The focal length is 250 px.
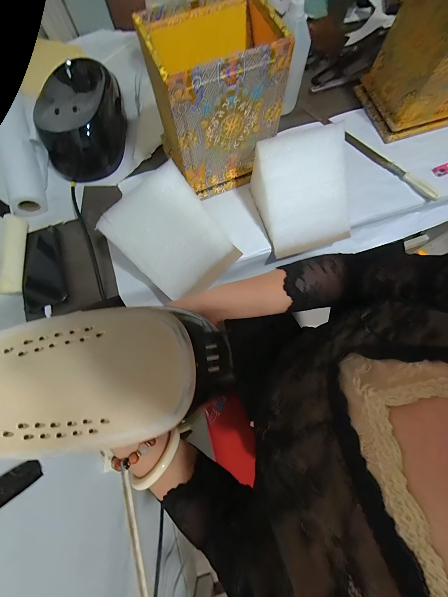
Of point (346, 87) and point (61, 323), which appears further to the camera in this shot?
point (346, 87)

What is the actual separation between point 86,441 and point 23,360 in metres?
0.077

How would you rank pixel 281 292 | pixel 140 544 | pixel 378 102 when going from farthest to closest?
pixel 140 544 → pixel 378 102 → pixel 281 292

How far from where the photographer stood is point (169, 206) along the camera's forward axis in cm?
42.4

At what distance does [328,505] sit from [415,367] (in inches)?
5.05

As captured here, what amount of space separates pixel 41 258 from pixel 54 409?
0.532 m

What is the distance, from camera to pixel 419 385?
0.191m

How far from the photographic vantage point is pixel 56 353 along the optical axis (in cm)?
19.1

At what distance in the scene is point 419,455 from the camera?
163 mm

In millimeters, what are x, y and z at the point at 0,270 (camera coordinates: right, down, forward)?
(-411, -52, 456)

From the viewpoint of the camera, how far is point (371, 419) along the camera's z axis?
0.659 ft

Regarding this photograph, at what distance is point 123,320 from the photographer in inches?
8.26

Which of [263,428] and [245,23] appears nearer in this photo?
[263,428]

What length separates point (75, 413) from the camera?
18.8cm

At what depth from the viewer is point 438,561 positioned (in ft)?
0.428

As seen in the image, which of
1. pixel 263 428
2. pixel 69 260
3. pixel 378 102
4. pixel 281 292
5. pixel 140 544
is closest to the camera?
pixel 263 428

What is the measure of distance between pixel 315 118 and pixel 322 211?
29.3cm

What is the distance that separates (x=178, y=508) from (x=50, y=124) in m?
0.672

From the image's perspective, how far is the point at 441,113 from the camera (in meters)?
0.522

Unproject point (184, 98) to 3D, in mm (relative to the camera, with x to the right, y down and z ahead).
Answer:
(-53, -270, 335)

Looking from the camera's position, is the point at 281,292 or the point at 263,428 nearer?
the point at 263,428

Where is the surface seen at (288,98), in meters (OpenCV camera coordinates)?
(0.143, -0.445, 0.549)
